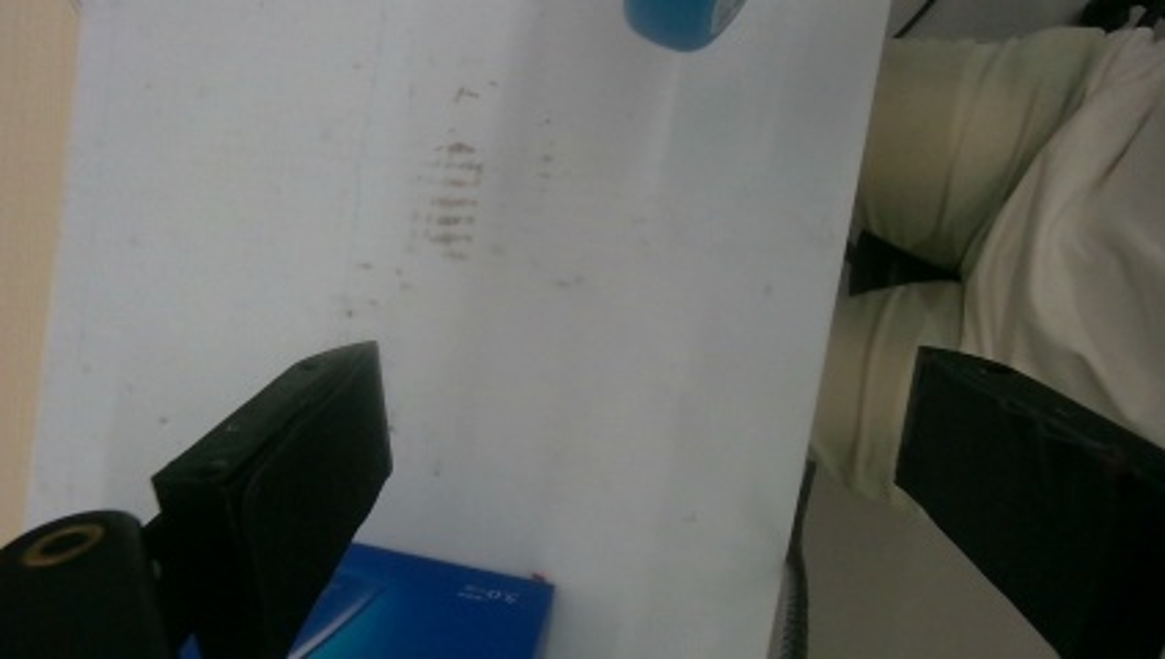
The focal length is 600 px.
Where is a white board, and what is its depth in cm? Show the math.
Location: (473, 185)
Edge pixels: (59, 258), (821, 340)
Size in pixels = sqrt((821 - 59)**2 + (340 - 258)**2) = 766 px
True size ~ 50.1 cm
Distance = focal length * true size / size in pixels = 600 * 50.1 / 766 = 39.2 cm
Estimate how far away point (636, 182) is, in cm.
36.0
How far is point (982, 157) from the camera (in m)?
0.439
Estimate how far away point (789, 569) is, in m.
0.382
